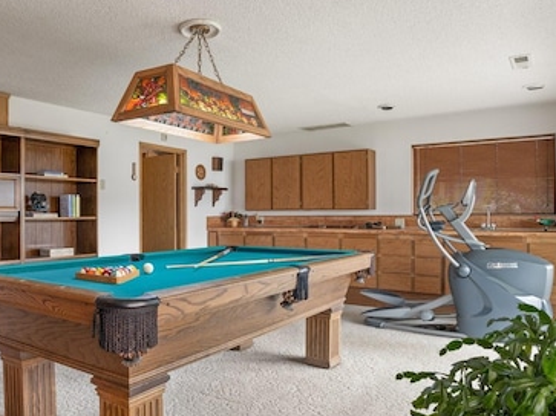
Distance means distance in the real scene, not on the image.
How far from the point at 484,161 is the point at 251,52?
3634 millimetres

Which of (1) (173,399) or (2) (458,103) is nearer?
(1) (173,399)

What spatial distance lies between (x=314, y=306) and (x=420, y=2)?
6.31 feet

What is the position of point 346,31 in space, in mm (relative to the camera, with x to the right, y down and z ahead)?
(422, -1138, 3251)

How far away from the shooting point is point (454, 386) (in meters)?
1.31

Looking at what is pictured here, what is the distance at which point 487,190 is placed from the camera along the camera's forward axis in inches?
237

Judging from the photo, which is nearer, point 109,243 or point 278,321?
point 278,321

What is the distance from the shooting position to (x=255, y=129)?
324 centimetres

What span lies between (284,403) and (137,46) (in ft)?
8.34

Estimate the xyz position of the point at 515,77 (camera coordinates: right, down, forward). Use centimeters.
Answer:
(199, -111, 453)

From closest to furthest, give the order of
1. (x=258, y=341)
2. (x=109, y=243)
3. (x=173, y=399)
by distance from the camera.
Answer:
(x=173, y=399)
(x=258, y=341)
(x=109, y=243)

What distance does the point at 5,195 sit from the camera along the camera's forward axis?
417cm

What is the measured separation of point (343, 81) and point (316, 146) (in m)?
2.48

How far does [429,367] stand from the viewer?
3.61 m

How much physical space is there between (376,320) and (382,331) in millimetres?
203

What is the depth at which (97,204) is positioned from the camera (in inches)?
189

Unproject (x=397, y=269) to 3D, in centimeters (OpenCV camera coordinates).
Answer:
(133, 72, 574)

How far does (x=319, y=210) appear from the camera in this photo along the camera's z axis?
269 inches

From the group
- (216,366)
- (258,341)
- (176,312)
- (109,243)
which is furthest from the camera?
(109,243)

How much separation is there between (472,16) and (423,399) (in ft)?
8.54

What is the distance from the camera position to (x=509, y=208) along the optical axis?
5.95m

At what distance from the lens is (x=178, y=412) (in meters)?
2.60
